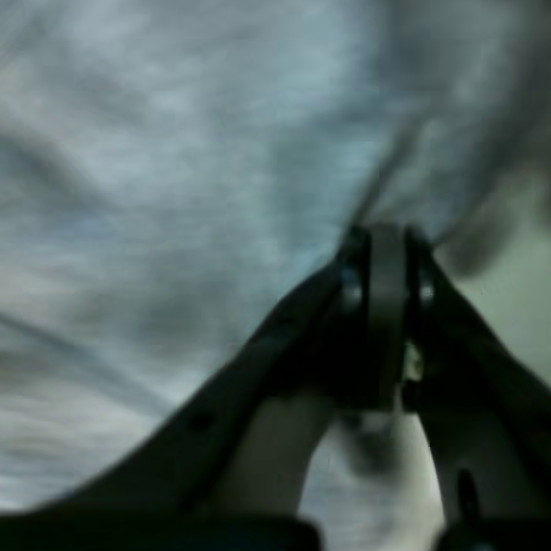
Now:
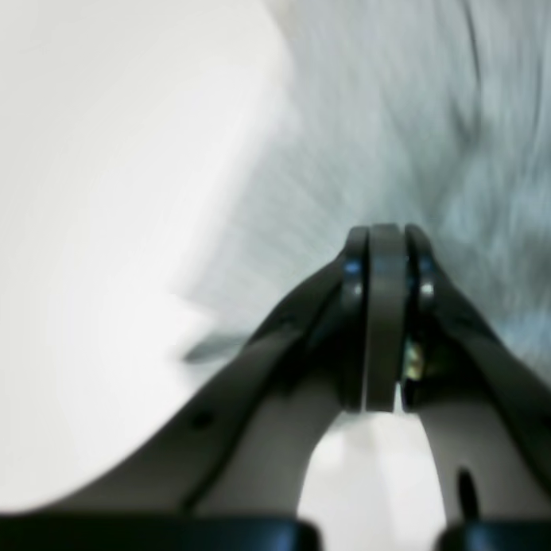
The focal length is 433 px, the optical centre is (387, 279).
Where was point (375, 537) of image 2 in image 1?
out of view
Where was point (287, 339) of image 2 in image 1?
on the gripper
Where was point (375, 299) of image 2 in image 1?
moved
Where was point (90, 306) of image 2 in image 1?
out of view
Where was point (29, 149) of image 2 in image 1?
out of view
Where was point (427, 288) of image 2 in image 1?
on the gripper
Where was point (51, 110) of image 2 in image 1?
out of view
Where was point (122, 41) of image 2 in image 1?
out of view
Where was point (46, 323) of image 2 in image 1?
out of view
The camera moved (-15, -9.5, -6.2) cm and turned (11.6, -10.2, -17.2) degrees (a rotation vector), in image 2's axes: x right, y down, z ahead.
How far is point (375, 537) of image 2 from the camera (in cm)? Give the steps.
Match in image 1: out of view, so can't triangulate
Depth by eye ~ 16.9 cm
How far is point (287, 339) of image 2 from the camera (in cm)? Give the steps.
Match in image 1: it moves with the camera, so can't triangulate
Depth by eye ~ 8.1 cm
